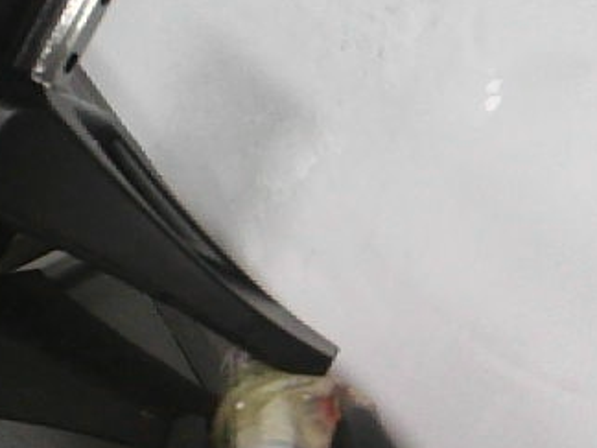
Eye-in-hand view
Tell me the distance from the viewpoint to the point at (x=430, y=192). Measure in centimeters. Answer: Close to 23 centimeters.
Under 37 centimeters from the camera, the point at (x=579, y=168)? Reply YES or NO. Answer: YES.
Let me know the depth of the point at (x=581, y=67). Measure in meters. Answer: Maybe 0.21 meters.
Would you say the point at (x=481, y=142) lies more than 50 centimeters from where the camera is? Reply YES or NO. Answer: NO.
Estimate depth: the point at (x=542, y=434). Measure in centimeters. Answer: It's 20 centimeters away.
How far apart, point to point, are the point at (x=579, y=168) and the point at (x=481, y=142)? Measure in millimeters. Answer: 26 millimeters
